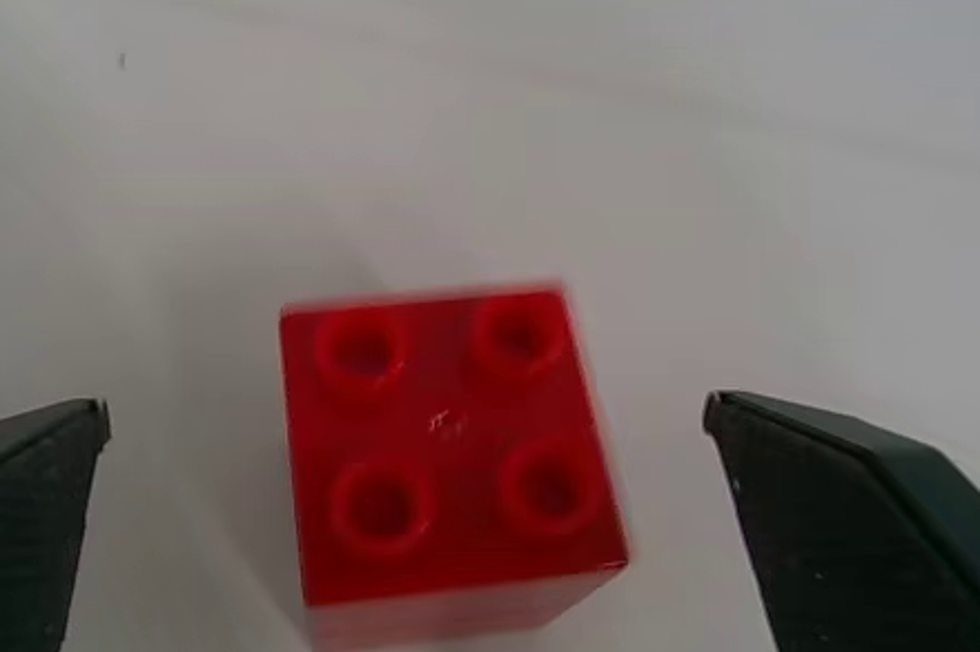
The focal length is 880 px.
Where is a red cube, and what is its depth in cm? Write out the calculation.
Location: (455, 501)
Edges: (294, 481), (602, 450)
Size in the image = √((602 − 294)² + (481 − 450)²) = 310 px
True size ≈ 3.5 cm
Distance = focal length × true size / size in the image = 880 × 3.5 / 310 = 9.9 cm
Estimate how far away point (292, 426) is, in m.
0.100
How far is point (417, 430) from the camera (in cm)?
9.9
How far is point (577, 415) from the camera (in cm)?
10.1
